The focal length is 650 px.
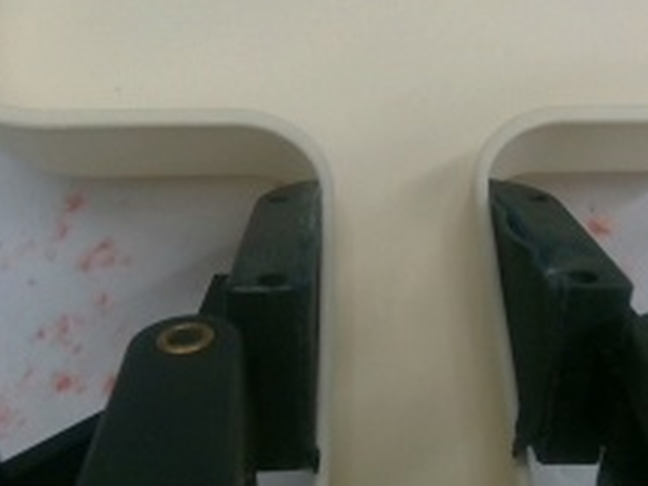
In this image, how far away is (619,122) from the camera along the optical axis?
0.309 feet

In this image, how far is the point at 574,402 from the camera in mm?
67

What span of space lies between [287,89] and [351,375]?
0.057 m

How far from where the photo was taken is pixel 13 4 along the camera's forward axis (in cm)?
13.3

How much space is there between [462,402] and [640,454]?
35mm

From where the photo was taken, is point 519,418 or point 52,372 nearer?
point 519,418

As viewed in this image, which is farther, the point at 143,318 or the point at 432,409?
the point at 143,318

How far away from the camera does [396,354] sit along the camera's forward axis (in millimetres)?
99

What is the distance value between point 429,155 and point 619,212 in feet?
0.160

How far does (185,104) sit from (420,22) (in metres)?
0.049

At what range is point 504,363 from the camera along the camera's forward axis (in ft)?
0.266

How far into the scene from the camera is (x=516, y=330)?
7.7 cm

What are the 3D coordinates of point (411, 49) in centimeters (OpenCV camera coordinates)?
(1.7, -3.8, 12.9)

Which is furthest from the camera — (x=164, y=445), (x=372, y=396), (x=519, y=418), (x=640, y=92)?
(x=640, y=92)

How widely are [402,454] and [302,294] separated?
3.9 centimetres

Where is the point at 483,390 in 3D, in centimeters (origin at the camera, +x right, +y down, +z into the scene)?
(2.3, 2.1, 9.1)

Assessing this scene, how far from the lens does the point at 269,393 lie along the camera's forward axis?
6.5cm

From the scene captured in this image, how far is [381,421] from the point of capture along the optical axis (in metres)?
0.095

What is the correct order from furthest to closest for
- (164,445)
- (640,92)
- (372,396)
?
(640,92) > (372,396) > (164,445)

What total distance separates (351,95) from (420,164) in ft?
0.067

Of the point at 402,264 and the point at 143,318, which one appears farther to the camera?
the point at 143,318

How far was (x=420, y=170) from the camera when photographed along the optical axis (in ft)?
0.377

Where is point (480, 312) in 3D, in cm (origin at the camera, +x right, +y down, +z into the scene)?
(2.3, 1.0, 9.3)
